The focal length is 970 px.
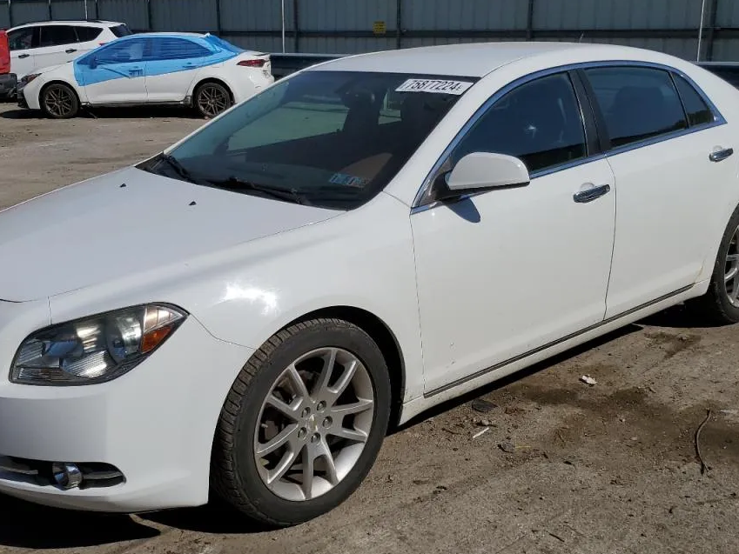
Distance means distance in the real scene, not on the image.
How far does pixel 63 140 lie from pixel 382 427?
1142cm

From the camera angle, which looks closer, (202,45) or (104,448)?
(104,448)

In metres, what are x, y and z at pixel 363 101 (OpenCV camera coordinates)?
(-0.03, -0.79, 4.36)

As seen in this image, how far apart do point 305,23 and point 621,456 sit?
66.1 feet

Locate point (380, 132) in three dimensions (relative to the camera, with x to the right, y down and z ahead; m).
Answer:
(0.05, -0.61, 4.08)

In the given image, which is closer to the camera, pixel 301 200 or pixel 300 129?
pixel 301 200

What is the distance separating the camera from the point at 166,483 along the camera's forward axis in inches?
121

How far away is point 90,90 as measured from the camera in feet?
54.0

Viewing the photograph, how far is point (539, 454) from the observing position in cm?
401

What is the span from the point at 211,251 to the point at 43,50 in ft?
55.4

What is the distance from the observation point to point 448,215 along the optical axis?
377 centimetres

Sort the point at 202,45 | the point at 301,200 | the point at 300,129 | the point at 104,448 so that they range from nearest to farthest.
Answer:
the point at 104,448 < the point at 301,200 < the point at 300,129 < the point at 202,45

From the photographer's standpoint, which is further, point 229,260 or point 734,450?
point 734,450

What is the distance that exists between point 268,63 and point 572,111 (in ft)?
41.2

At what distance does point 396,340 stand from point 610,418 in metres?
1.30

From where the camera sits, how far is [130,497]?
3048 mm

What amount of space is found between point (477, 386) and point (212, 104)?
1305 centimetres

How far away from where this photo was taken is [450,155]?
12.7ft

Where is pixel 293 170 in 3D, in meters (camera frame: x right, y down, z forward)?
(-0.32, -0.45, 4.05)

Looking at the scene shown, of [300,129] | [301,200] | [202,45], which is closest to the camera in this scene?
[301,200]

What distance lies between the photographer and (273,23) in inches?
926

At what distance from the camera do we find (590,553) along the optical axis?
3.27 metres

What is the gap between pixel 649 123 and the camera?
4809 millimetres
